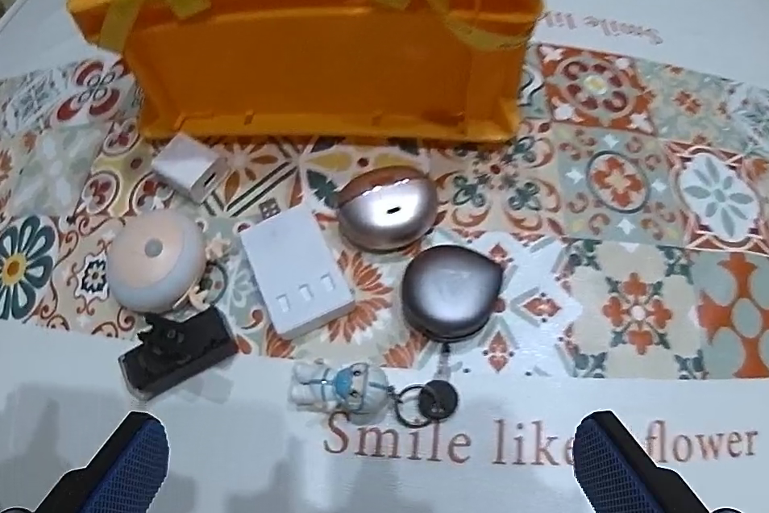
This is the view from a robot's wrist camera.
Q: If you moved each item into the custom-cut foam slot meant for the other, which would refuse to go in, the orange crate seen at 291,46 or the white charger cube seen at 305,290?
A: the orange crate
Q: Would a positive result for the width of the white charger cube seen at 305,290 minus the width of the orange crate seen at 291,46 indicate a calculation mistake?
A: yes
